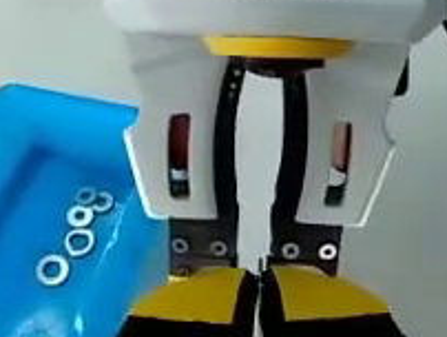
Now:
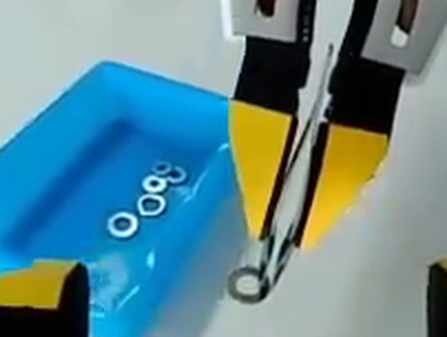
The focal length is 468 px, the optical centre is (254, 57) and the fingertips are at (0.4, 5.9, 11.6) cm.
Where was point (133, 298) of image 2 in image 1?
out of view
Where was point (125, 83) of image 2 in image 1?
[33, 104]
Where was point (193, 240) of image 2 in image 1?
[128, 284]
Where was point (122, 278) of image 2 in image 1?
[60, 333]
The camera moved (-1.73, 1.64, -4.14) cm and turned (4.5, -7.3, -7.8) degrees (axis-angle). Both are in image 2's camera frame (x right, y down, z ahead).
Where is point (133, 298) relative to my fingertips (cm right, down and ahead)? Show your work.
Same point in image 1: out of view, so can't triangulate
Estimated depth ≈ 18.5 cm
Right of the camera ≈ -5.4 cm
Down from the camera ≈ 10.8 cm
From the fingertips = (right, down, depth) - fingertips = (-5.4, 10.8, 18.5) - (0.4, 5.9, 11.6) = (-5.8, 4.9, 6.9) cm
Between the fingers? no
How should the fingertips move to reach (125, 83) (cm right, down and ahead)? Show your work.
Same point in image 1: (33, 104)
Lens distortion: too large to triangulate
Estimated depth ≈ 32.5 cm
Right of the camera ≈ -9.2 cm
Down from the camera ≈ 1.9 cm
From the fingertips = (right, down, depth) - fingertips = (-9.2, 1.9, 32.5) - (0.4, 5.9, 11.6) = (-9.6, -4.0, 20.9) cm
Between the fingers? no
